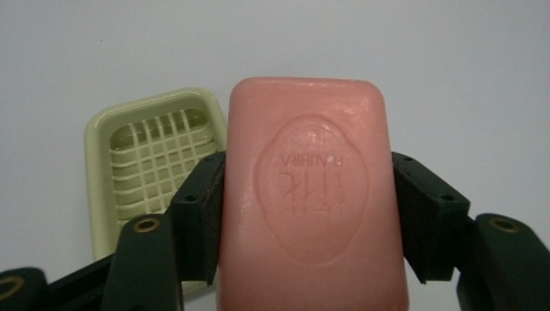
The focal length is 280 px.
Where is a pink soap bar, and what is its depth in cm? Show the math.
Position in the image: (311, 253)
Endpoints: (225, 194), (394, 194)
Size in the image = 394 - 225 = 169 px
True size ≈ 4.8 cm
Depth = focal length × true size / size in the image = 280 × 4.8 / 169 = 8.0 cm
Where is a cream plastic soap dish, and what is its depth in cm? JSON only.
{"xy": [152, 135], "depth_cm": 19.4}
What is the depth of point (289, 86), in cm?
8.5
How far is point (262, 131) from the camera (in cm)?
8.1
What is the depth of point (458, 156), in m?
0.214
